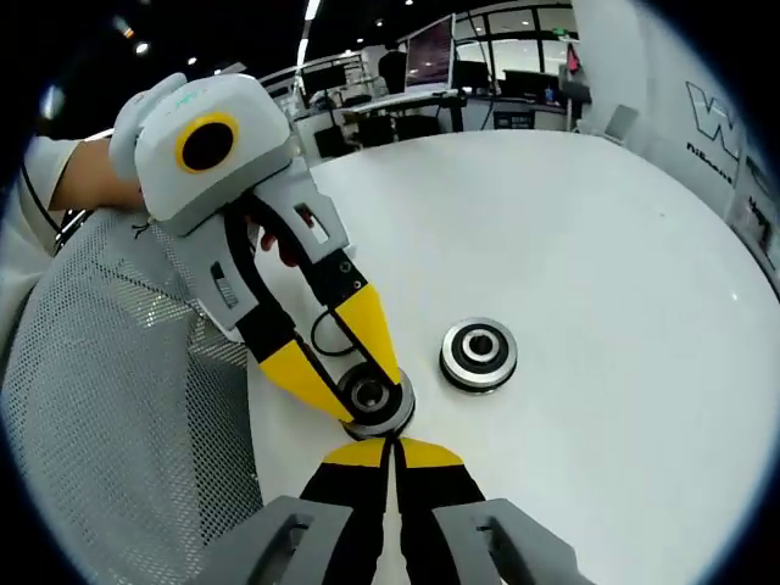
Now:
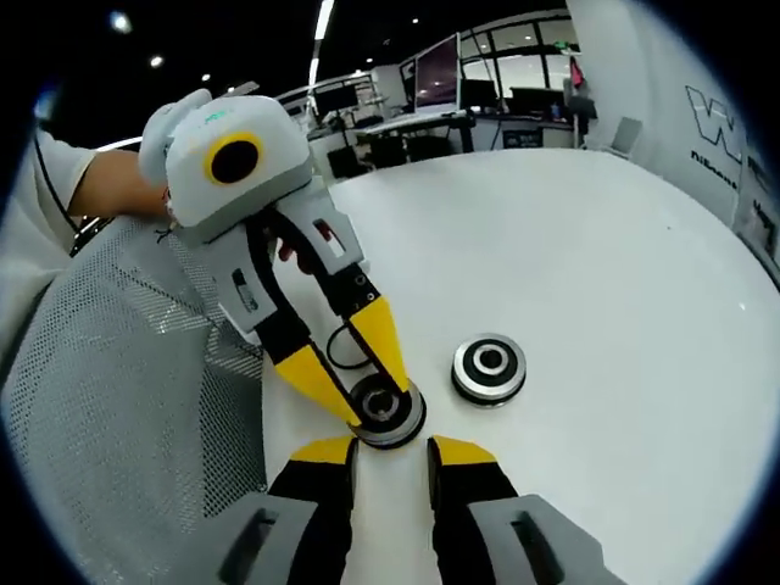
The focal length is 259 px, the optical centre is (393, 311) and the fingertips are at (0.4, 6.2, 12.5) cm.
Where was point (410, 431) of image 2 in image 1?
[401, 423]
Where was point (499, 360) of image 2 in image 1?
[489, 346]
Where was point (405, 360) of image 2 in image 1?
[395, 352]
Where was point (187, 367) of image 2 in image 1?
[172, 360]
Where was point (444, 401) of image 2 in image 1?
[432, 388]
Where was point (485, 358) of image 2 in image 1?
[475, 344]
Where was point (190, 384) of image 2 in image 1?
[177, 378]
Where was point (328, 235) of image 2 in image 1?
[310, 221]
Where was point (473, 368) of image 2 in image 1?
[462, 354]
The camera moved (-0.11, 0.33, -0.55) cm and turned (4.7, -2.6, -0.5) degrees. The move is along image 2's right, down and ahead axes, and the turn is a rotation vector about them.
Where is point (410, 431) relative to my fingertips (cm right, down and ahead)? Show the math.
Match in image 1: (401, 423)
Lens distortion: too large to triangulate
Depth by eye: about 11.9 cm
Right of the camera: about 0.8 cm
Down from the camera: about 6.0 cm
Offset = (right, down, depth) - fingertips = (0.8, 6.0, 11.9) - (0.4, 6.2, 12.5) = (0.4, -0.2, -0.6) cm
If I closed now, would that point be between the fingertips? yes
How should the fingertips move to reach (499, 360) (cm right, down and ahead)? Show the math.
Match in image 1: (489, 346)
Lens distortion: too large to triangulate
Depth by eye: about 13.2 cm
Right of the camera: about 5.8 cm
Down from the camera: about 2.7 cm
Offset = (right, down, depth) - fingertips = (5.8, 2.7, 13.2) - (0.4, 6.2, 12.5) = (5.4, -3.5, 0.7) cm
If I closed now, would that point be between the fingertips? no
